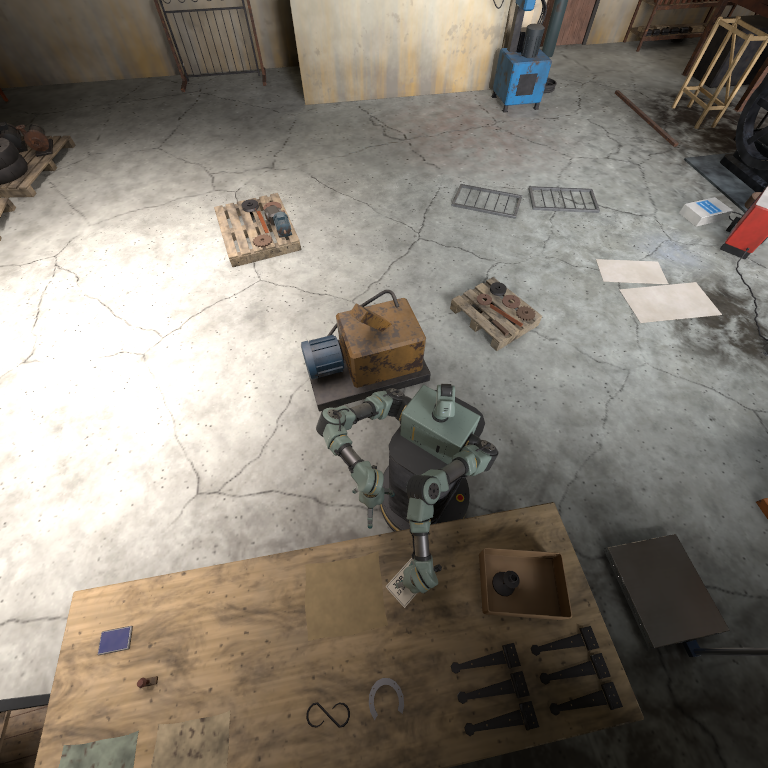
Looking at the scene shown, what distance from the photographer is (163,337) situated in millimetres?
3444

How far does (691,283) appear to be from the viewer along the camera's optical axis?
377.3 cm

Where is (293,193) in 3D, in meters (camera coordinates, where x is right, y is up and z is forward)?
(-1.048, 2.206, 4.645)

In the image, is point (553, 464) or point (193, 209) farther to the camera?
point (193, 209)

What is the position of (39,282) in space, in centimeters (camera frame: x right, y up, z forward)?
(-329.3, 97.0, 383.4)

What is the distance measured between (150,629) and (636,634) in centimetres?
243.7

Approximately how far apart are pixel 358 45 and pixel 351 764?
7164 mm

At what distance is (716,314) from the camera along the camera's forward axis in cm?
355.3

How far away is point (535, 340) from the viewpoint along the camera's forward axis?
3.405m

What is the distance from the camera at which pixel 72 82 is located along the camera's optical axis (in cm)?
639.7

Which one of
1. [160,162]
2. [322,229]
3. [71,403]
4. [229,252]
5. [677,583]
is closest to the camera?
[677,583]

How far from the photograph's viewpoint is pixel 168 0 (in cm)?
583.5

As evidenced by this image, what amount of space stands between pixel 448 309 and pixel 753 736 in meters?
3.169

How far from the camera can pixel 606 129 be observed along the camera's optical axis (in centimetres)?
545.9

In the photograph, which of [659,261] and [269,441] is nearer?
[269,441]

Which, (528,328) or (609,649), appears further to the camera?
(528,328)

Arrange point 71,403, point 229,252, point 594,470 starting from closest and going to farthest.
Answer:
1. point 594,470
2. point 71,403
3. point 229,252

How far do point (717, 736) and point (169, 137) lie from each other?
24.964 ft

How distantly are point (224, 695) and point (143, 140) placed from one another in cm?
644.6

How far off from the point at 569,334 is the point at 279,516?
8.983 feet

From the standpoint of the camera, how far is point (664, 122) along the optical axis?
556.3 centimetres

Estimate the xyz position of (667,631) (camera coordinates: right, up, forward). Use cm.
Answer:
(153.2, -133.8, 216.8)

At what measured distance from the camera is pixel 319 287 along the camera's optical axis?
12.388 ft
